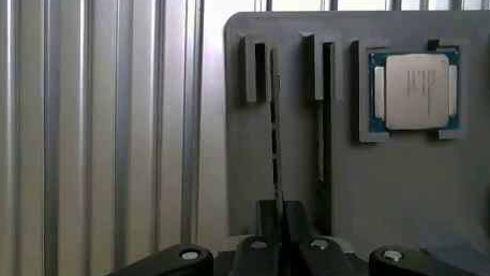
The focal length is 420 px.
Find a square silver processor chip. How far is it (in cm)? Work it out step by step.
Location: (413, 99)
Opposite edges: (375, 91), (456, 91)
Apparent size = 456 − 375 = 81 px
Physical size ≈ 4.8 cm
Depth = focal length × physical size / apparent size = 420 × 4.8 / 81 = 24.9 cm
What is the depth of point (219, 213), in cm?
25.0
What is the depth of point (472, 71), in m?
0.255
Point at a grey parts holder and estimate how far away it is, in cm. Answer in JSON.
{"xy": [405, 188], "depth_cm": 25.6}
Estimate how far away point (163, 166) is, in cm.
24.8
